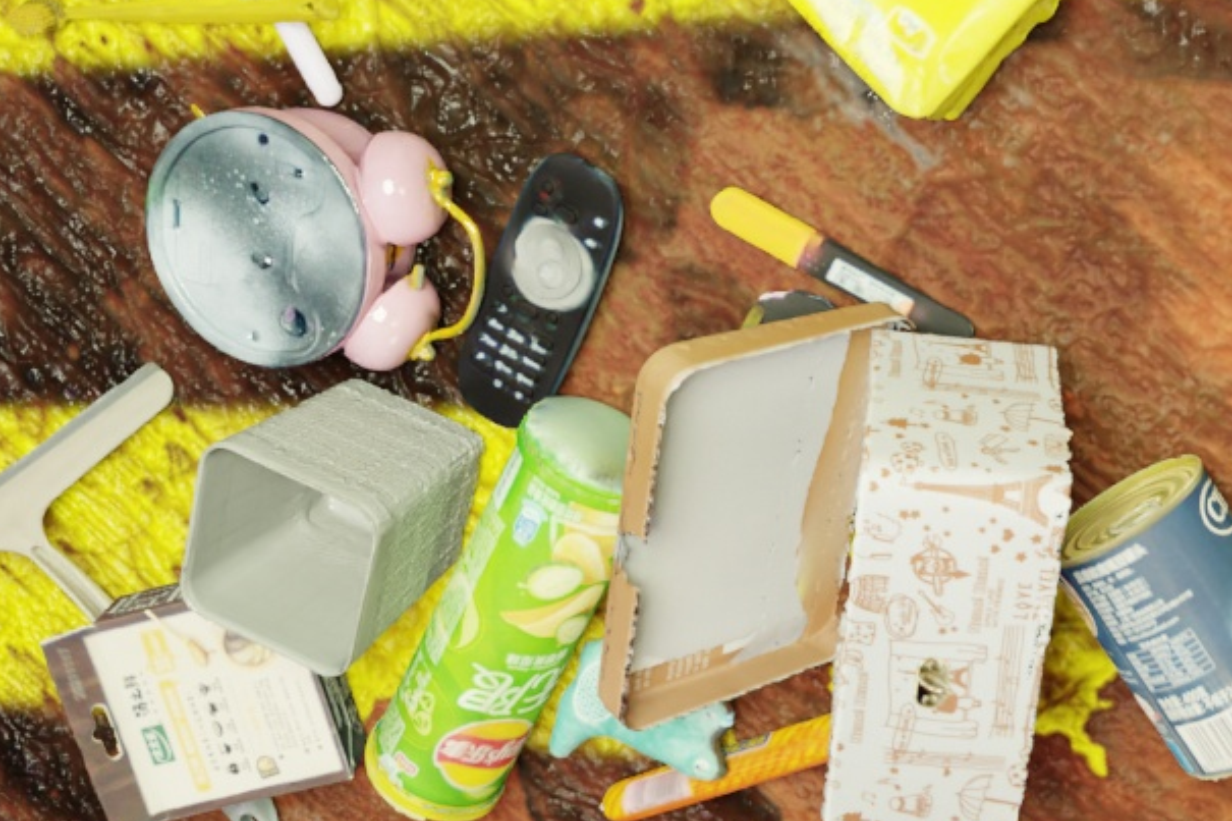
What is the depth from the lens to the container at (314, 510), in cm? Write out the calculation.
Edge pixels: (386, 391), (262, 646)
Real size across the view ≈ 13.0 cm
Apparent size = √((386 − 262)² + (646 − 391)²) = 284 px
Focal length ≈ 1870 px
Depth = focal length × real size / apparent size = 1870 × 13.0 / 284 = 85.6 cm
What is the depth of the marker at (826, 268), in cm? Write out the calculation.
Edge pixels: (712, 198), (968, 337)
Real size across the view ≈ 12.3 cm
Apparent size = √((968 − 712)² + (337 − 198)²) = 291 px
Depth = focal length × real size / apparent size = 1870 × 12.3 / 291 = 79.0 cm
